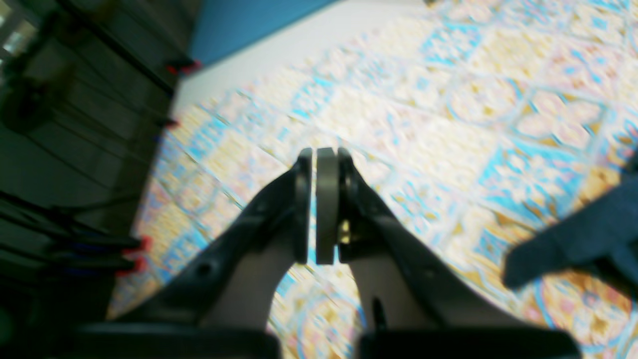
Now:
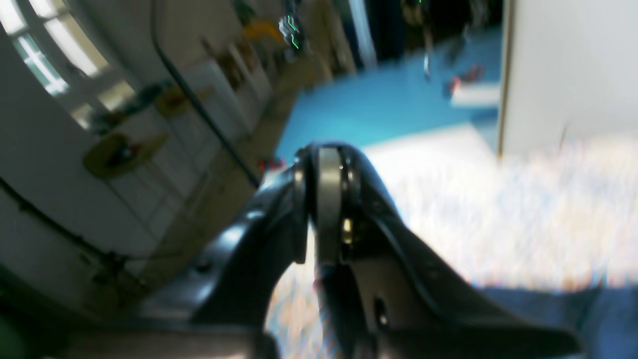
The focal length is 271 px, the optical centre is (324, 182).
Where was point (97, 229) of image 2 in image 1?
[32, 187]
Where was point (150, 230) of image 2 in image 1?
[96, 179]
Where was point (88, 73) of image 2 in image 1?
out of view
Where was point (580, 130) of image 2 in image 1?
out of view
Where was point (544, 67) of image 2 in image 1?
out of view
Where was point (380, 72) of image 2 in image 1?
out of view
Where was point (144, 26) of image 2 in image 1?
out of view
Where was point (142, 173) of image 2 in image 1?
[63, 118]
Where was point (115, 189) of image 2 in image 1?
[36, 141]
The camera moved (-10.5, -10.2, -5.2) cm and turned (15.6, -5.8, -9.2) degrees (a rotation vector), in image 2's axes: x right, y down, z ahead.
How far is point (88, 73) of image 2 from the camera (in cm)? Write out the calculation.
In image 1: out of view, so can't triangulate
Depth by eye ≈ 220.6 cm
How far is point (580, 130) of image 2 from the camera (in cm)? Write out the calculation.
In image 1: out of view, so can't triangulate
Depth by eye ≈ 53.1 cm
